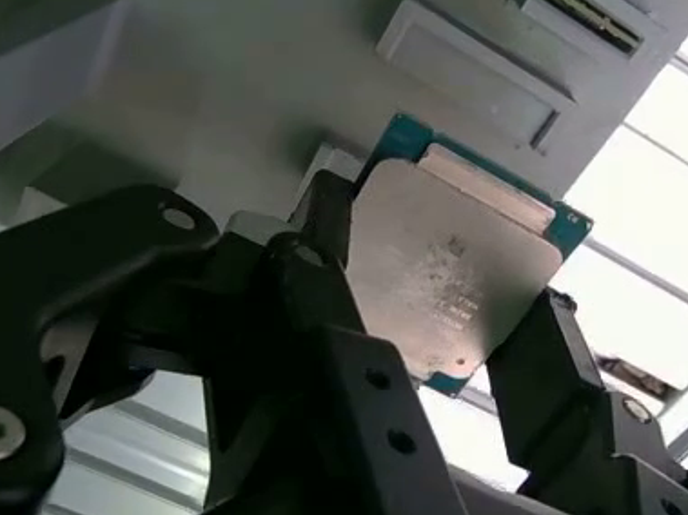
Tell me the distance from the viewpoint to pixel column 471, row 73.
around 20.2 cm
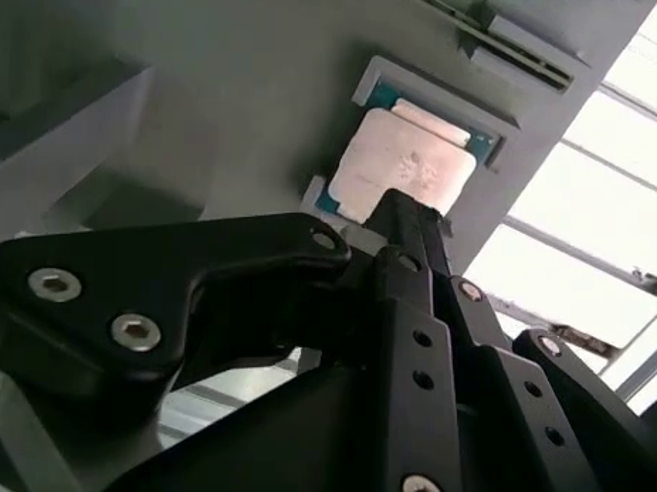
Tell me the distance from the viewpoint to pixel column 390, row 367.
around 8.1 cm
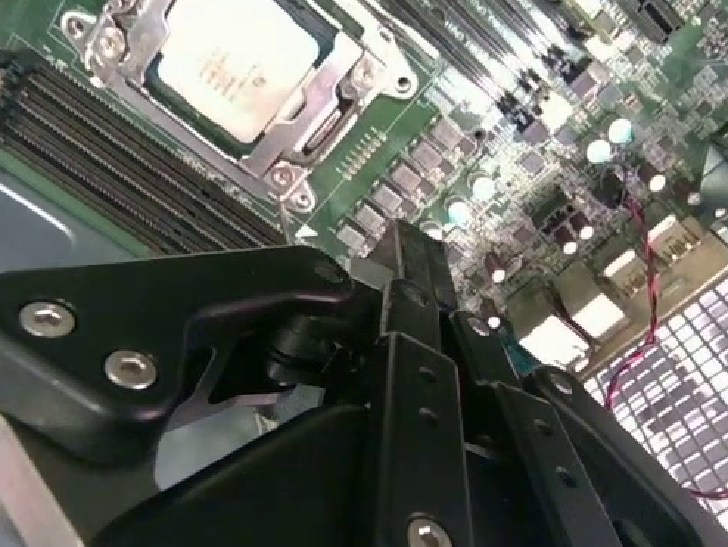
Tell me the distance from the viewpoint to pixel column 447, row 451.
around 7.7 cm
